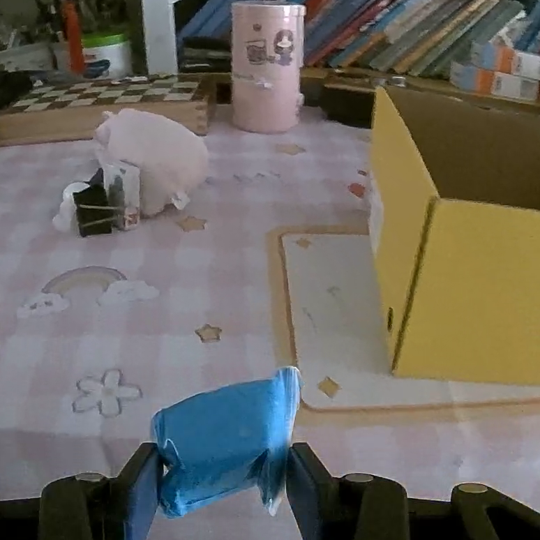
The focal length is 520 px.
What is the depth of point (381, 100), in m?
0.370
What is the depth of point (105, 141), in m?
0.434
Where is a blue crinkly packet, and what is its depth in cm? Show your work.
Pixel: (227, 433)
Edge pixels: (156, 444), (292, 440)
Size in the image = √((292 - 156)² + (444 - 440)²) = 136 px
Physical size ≈ 3.6 cm
Depth = focal length × physical size / size in the image = 520 × 3.6 / 136 = 13.8 cm
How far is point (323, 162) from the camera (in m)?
0.541
